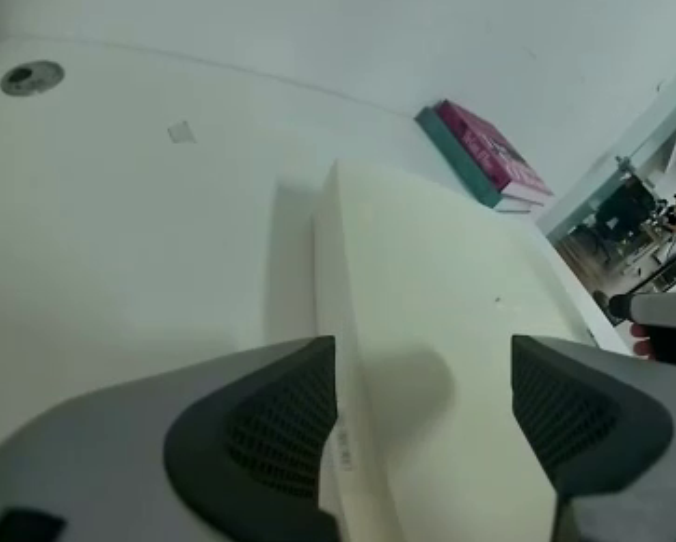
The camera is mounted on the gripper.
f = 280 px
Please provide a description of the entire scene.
Two gripper fingers with dark, ridged pads extend from the bottom of the view, with a long, pale, box-like object between them on a white surface. A pink book lies on top of a green one near a white wall, and a round grey fitting is visible in the surface at the upper left. On the right, beyond the edge of the surface, part of a room with a brown floor and dark equipment can be seen, along with a person's fingertips.
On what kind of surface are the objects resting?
The objects are resting on a plain white surface.
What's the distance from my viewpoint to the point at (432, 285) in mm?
142 millimetres
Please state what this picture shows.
The picture shows a robotic or hand-held gripper's two dark, textured fingers over a large, pale, box-like object on a white surface, with two stacked books nearby.
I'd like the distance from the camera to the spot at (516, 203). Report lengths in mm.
397 millimetres
